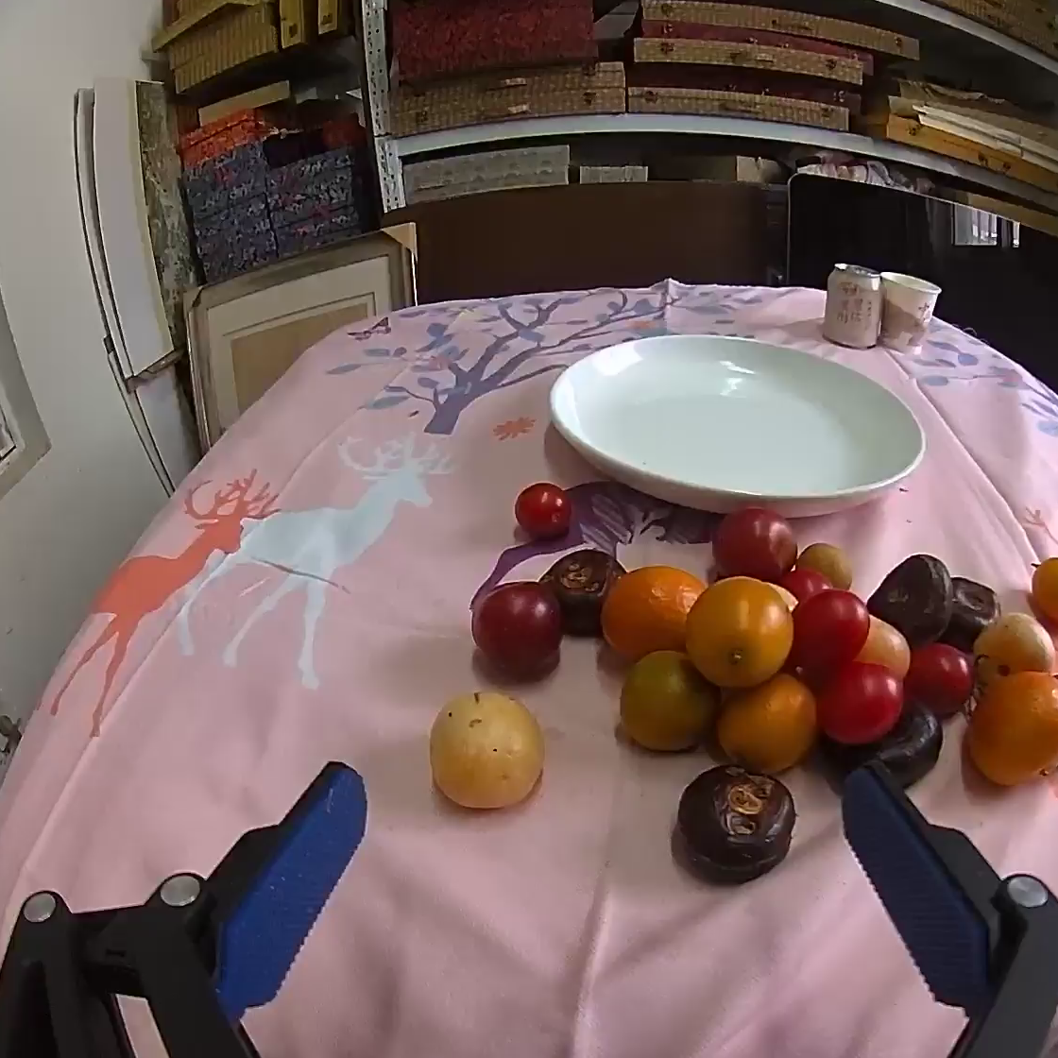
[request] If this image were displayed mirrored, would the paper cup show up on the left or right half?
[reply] Left
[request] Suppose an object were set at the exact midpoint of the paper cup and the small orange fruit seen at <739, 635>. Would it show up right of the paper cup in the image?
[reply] No
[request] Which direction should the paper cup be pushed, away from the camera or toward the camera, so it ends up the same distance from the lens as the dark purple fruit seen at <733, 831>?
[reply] Toward the camera
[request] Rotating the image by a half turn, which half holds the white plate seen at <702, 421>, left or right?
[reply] Left
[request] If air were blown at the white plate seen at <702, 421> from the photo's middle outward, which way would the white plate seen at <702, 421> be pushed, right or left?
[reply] Right
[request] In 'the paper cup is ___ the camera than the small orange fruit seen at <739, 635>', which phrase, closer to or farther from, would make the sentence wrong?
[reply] Closer to
